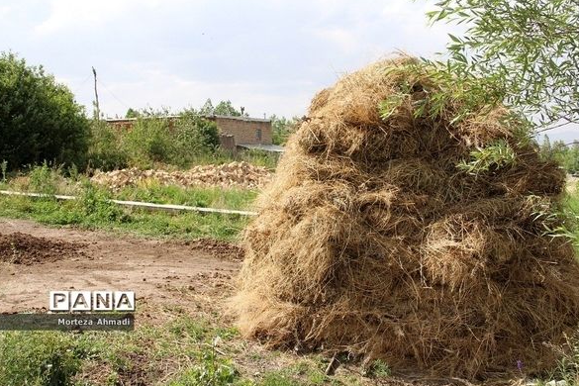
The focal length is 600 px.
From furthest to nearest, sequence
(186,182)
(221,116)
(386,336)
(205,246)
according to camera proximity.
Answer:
(221,116) → (186,182) → (205,246) → (386,336)

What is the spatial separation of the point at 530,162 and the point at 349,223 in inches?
60.1

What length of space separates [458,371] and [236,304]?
1916mm

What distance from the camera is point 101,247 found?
26.5 ft

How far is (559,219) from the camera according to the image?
4.43 meters

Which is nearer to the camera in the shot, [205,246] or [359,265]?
[359,265]

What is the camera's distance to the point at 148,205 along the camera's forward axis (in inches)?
433

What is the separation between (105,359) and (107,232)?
18.9ft

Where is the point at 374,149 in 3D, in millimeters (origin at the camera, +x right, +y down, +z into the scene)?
(702, -355, 4911)

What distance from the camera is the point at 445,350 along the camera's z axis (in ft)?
14.0

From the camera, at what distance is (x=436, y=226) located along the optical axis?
4.46 m

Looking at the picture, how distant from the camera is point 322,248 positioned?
4.43m

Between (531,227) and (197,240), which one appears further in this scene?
(197,240)

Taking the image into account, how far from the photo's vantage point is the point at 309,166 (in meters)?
4.89

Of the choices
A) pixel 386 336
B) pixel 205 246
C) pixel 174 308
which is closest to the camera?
pixel 386 336

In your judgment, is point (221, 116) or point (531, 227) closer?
point (531, 227)

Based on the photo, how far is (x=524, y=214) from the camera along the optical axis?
4.47m

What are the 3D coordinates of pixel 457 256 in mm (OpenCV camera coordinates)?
(1207, 458, 4268)

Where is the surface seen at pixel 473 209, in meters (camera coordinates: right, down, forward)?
(1.39, 0.12, 4.49)

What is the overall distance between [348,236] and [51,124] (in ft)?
52.6

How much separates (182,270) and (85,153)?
14.3m

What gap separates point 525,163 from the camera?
4.68m

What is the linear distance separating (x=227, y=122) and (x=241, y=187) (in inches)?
785
